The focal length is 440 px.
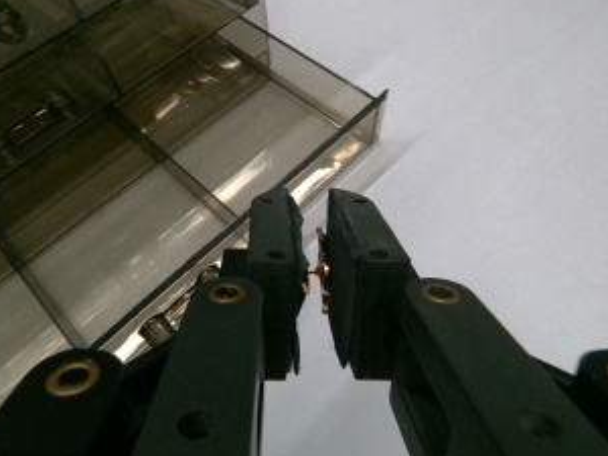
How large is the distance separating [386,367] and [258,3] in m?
0.179

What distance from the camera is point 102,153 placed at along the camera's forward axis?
207mm

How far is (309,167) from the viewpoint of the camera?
0.547 ft

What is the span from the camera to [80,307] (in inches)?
6.66

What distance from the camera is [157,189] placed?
0.196 metres

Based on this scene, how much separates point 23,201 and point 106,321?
77 millimetres

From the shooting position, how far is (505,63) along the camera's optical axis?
22.7cm

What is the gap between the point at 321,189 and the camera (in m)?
0.193

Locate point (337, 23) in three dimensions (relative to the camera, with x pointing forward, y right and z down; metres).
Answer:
(0.250, 0.019, -0.117)

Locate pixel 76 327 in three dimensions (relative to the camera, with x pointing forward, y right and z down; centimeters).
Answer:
(16.5, -8.8, 3.9)

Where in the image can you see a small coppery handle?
(319, 276)

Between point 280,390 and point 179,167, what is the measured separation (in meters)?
0.110

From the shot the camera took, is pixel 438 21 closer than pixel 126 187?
No

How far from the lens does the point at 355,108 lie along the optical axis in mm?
197

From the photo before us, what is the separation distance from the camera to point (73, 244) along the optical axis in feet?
0.602

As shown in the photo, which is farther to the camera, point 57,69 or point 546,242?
point 546,242

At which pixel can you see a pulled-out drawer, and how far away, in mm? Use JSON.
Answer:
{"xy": [254, 153], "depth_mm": 205}

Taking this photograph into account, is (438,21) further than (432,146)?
Yes
